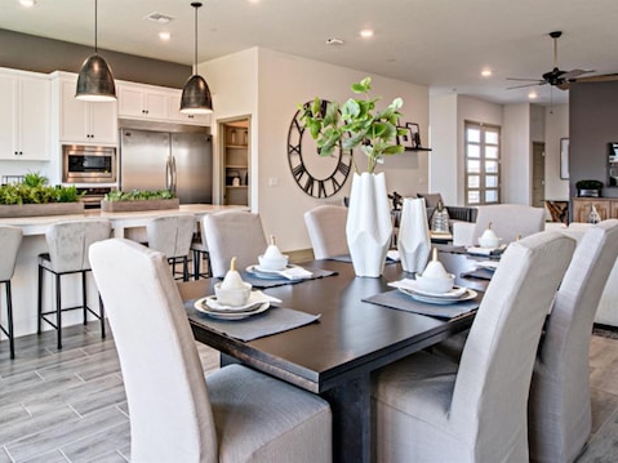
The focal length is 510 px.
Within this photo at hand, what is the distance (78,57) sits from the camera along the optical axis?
6.37 m

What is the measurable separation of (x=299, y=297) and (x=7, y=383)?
2.06m

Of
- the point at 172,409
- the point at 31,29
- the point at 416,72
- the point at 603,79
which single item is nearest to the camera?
the point at 172,409

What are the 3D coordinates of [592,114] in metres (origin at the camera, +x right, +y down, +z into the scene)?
(4.94, -2.05, 9.25)

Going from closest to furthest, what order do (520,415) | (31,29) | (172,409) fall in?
(172,409) < (520,415) < (31,29)

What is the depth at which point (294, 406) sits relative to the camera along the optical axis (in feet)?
5.03

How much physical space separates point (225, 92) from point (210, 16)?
5.94 ft

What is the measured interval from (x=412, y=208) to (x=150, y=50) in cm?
562

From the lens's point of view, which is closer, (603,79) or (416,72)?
(603,79)

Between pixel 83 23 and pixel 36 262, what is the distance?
3.20 m

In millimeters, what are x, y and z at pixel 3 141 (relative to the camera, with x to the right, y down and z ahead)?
(-3490, -1032, 5560)

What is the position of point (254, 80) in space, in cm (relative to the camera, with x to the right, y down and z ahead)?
(-73, -202, 675)

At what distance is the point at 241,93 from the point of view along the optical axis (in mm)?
6931

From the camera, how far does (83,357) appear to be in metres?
3.31

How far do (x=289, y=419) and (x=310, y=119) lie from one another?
1.26 metres

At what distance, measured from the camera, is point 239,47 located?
21.8ft

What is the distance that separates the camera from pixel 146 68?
709cm

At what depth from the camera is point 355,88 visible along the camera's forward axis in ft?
7.46

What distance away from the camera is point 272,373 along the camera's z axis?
1.34 metres

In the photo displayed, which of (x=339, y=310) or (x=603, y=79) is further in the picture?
(x=603, y=79)

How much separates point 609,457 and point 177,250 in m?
3.04

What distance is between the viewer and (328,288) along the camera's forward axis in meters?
2.14

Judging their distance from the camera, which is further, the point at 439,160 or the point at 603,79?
the point at 439,160
